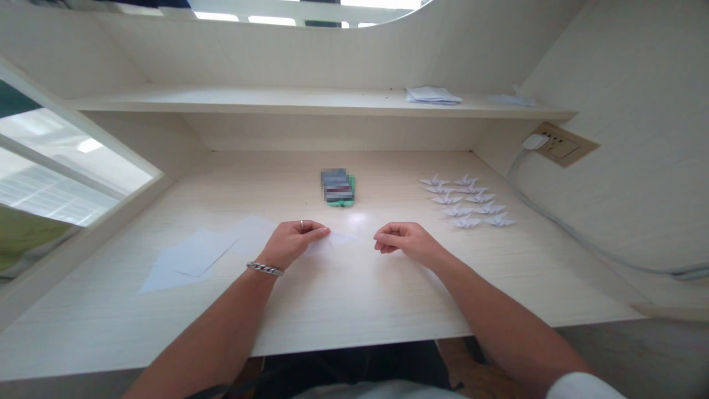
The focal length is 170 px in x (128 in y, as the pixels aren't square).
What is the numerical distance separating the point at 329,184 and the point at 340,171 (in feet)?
0.267

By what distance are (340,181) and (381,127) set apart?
32.9cm

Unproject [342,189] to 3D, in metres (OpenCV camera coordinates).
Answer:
(-0.049, -0.036, 0.441)

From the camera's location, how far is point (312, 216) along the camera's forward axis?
0.412 metres

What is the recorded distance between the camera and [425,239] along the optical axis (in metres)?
0.267

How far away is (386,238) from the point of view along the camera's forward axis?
11.17 inches

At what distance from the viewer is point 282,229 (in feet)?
0.888

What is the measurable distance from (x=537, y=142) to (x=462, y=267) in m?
0.490

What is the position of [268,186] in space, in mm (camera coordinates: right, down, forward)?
(-266, -55, 501)

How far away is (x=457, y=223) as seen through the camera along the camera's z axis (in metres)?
0.405

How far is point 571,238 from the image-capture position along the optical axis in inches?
15.56

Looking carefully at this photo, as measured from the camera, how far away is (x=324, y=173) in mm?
496

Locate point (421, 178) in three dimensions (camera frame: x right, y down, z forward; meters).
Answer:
(0.183, -0.092, 0.539)

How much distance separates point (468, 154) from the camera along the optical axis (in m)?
0.678

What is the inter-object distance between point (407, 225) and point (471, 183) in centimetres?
35.6

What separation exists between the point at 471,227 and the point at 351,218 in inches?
10.86

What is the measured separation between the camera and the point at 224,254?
33.0cm
